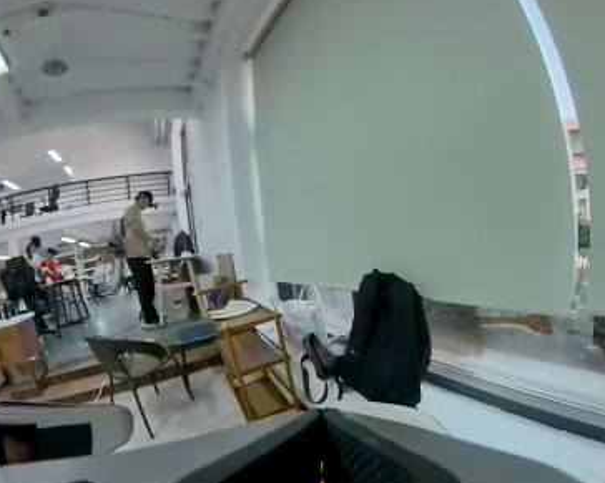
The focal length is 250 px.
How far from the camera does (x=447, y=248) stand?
701 millimetres

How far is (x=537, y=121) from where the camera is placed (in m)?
0.451

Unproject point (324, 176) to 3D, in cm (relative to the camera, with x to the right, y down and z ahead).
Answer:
(10.2, -30.5, 118.2)

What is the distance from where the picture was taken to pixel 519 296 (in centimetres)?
52.4

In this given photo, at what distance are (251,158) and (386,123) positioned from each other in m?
1.196

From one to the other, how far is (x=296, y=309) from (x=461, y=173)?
3.388 feet

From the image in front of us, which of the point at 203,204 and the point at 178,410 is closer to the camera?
the point at 178,410

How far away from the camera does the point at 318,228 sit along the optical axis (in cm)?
126.0

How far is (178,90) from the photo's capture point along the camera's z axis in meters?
2.535

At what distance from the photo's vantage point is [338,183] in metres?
1.108

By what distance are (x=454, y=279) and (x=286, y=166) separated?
3.613 ft

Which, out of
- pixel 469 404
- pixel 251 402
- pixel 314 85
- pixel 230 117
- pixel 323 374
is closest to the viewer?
pixel 469 404

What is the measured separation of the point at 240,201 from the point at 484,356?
1738 mm

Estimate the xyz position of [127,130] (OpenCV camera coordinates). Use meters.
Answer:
(-4.734, -3.152, 6.123)

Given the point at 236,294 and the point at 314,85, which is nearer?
the point at 314,85

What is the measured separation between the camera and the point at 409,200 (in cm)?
80.8

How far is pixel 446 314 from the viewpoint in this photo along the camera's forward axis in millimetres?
1159

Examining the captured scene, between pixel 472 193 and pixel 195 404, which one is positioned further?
pixel 195 404

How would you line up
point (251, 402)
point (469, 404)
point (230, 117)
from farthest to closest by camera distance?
point (230, 117)
point (251, 402)
point (469, 404)

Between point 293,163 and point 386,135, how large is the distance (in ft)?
2.099

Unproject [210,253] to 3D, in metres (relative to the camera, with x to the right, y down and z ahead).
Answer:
(-1.023, 0.111, 2.748)

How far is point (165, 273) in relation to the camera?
286.6 centimetres

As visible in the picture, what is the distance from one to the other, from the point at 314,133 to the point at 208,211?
168.6 cm
